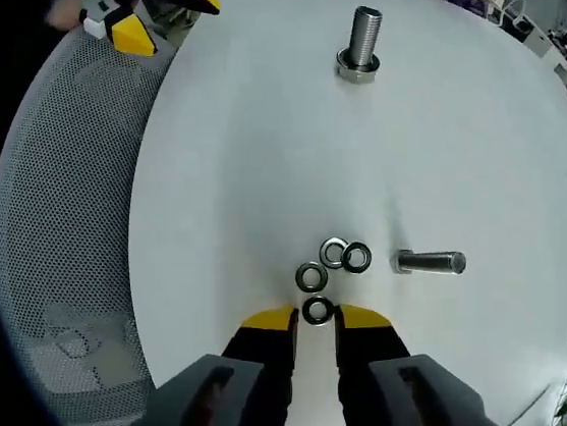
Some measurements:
> how far pixel column 338, row 33 from pixel column 126, row 153
[millimeters]
Pixel column 338, row 33 and pixel column 126, row 153 are 253 mm apart.
> Estimate the camera's range to pixel column 323, row 117. [millimeters]
The camera is separated from pixel column 323, row 117 by 146 mm.
> Pixel column 338, row 33 and pixel column 191, row 219: which one is nearer to the camera?
Between pixel column 191, row 219 and pixel column 338, row 33, the nearer to the camera turns out to be pixel column 191, row 219.
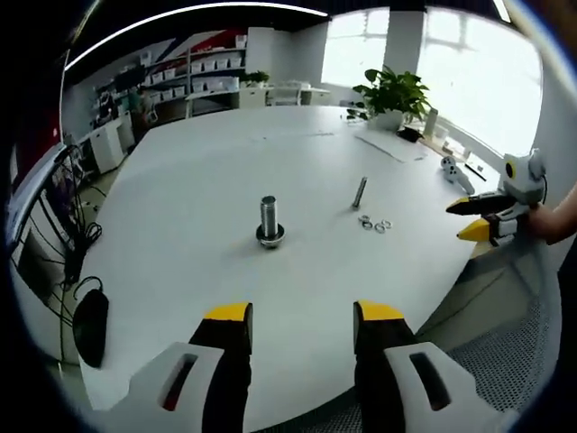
> how far pixel column 373, row 73 from pixel column 407, row 133
[millimeters]
Pixel column 373, row 73 and pixel column 407, row 133 are 357 mm apart.
> Estimate the camera's range to pixel column 383, row 229. [millimeters]
The camera is separated from pixel column 383, row 229 by 289 mm.
> Pixel column 332, row 246 and pixel column 245, row 291: which one is nearer to the camera?
Between pixel column 245, row 291 and pixel column 332, row 246, the nearer to the camera turns out to be pixel column 245, row 291.
